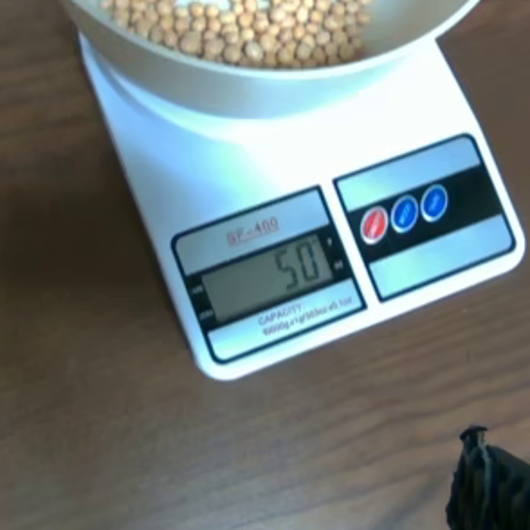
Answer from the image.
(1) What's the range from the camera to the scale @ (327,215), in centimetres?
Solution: 24.4 cm.
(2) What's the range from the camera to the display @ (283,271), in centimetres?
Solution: 24.0 cm.
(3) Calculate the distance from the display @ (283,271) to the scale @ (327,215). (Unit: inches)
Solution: 1.2 in.
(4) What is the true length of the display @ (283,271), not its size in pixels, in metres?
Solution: 0.051 m.
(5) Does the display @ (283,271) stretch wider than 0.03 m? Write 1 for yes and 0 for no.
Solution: 0
